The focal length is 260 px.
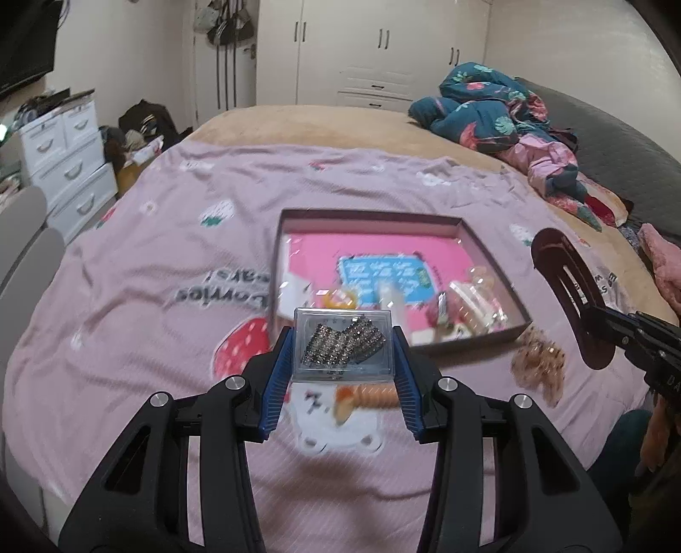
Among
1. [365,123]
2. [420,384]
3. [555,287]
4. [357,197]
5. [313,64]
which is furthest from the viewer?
[313,64]

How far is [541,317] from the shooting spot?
302 mm

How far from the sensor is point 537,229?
0.48 metres

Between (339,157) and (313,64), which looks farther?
(313,64)

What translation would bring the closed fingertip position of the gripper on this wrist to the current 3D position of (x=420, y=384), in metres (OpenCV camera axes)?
(0.027, 0.003, -0.052)

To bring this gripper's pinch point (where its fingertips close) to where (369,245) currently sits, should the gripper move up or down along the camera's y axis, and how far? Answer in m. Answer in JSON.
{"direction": "up", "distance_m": 0.073}

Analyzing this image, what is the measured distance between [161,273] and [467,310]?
388 mm

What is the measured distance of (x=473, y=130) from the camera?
3.268ft

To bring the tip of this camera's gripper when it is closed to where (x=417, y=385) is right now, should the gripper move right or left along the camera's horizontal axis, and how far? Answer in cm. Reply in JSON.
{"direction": "right", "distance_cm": 2.6}

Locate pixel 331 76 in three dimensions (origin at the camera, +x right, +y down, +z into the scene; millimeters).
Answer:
(-81, -1877, 2016)

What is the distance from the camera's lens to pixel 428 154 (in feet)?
2.67

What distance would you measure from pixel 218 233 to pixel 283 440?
0.29 meters

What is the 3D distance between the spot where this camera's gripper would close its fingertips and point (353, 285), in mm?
189

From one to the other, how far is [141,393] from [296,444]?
0.15 metres

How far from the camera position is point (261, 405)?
0.231 ft

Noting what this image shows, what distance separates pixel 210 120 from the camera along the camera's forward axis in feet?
3.35

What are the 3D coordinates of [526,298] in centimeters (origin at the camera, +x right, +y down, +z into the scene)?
(28.7, 4.2, 32.8)

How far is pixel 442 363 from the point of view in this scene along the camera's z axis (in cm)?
24.7

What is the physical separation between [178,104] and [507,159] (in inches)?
125.71

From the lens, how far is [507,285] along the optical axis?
308 millimetres

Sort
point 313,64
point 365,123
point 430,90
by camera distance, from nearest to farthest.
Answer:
point 365,123
point 313,64
point 430,90

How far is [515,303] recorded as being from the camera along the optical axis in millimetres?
289

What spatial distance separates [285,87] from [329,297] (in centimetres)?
255.6

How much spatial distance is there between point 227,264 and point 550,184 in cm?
102.0

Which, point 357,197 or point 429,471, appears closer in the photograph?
point 429,471

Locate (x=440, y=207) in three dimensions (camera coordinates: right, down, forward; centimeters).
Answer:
(20.0, -12.6, 48.5)

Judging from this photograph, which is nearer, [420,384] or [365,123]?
[420,384]
